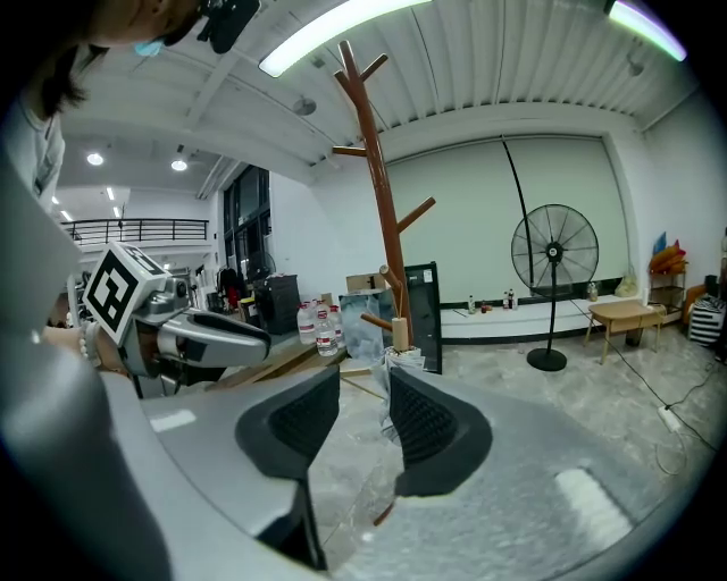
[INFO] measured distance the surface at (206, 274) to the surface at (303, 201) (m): 5.63
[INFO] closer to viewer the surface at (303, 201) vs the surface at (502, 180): surface at (502, 180)
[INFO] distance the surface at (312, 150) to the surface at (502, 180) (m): 2.55
